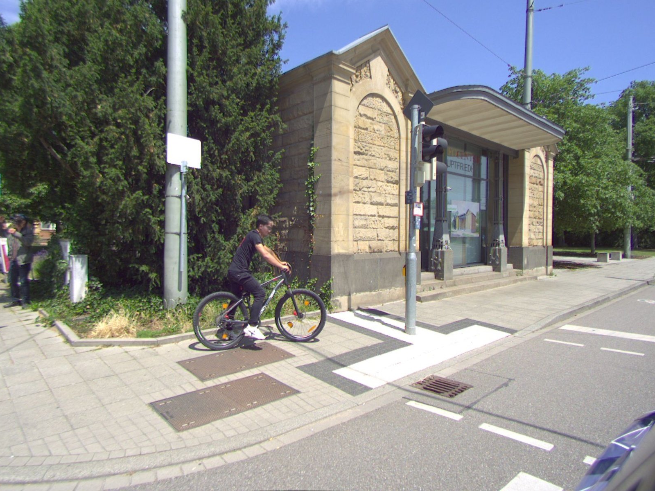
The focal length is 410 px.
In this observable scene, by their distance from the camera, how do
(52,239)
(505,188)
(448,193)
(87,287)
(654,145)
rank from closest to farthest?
(87,287)
(52,239)
(448,193)
(505,188)
(654,145)

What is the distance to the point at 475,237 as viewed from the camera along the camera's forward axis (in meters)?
13.2

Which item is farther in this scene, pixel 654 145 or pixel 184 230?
pixel 654 145

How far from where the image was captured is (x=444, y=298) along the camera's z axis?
923 centimetres

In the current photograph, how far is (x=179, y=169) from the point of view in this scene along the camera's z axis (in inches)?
239

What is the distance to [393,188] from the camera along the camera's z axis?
8733mm

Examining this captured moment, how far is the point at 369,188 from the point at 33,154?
617cm

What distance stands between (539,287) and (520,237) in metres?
2.80

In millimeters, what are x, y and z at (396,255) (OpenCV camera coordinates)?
(1468, 203, 8847)

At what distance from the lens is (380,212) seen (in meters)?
8.44

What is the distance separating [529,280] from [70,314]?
39.2 ft

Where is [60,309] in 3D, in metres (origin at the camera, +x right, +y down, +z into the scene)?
(-4.01, 0.92, 5.83)

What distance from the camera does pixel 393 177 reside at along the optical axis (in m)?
8.71

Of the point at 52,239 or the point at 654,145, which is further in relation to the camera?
the point at 654,145

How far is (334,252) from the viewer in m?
7.38

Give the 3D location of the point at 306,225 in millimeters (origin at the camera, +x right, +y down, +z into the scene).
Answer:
(-425, -371, 7837)

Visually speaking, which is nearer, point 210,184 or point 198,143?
point 198,143

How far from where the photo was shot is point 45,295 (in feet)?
22.9

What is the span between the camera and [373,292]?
8211 millimetres

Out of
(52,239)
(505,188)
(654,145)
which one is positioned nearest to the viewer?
(52,239)

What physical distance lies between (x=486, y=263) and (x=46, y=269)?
1162cm

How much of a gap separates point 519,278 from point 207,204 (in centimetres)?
992

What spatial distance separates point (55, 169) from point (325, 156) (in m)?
4.95
